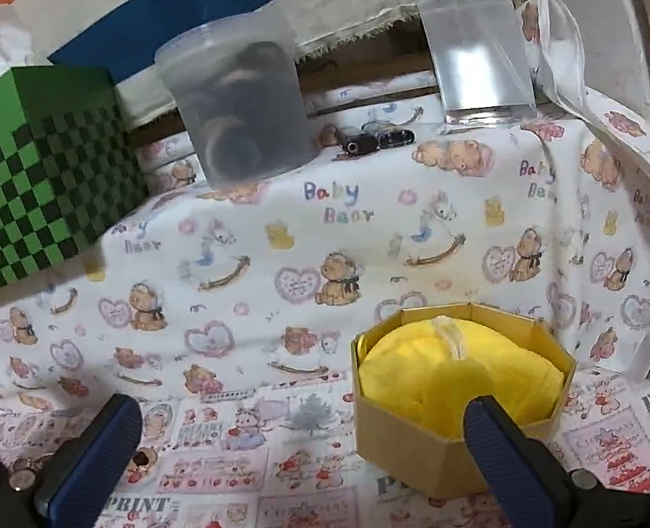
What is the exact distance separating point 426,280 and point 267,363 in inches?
4.80

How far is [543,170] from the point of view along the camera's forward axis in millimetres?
204

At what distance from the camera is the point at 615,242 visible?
0.731ft

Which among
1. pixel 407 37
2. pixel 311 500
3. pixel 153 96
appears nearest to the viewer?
pixel 311 500

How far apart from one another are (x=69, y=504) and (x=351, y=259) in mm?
195

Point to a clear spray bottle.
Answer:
(474,28)

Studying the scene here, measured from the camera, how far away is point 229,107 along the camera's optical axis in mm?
209

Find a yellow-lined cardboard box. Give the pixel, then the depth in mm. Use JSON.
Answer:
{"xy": [459, 396], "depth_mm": 155}

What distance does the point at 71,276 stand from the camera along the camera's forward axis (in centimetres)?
22.5

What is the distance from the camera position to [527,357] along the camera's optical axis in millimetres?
191

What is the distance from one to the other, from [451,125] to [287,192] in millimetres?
123

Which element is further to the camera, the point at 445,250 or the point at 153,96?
the point at 153,96

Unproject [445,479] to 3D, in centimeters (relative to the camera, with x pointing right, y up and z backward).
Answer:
(5.3, -9.1, -13.9)

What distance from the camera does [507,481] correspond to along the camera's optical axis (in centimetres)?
7.3

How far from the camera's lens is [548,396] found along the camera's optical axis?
14.9 cm

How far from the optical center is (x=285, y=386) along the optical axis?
0.260m

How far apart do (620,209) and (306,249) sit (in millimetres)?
226

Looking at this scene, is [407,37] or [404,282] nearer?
[404,282]

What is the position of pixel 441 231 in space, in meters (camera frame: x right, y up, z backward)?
(0.067, 0.019, -0.213)

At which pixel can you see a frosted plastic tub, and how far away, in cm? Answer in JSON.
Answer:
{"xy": [244, 103], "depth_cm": 20.9}

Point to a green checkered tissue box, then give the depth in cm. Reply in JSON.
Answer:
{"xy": [27, 191], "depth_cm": 17.9}
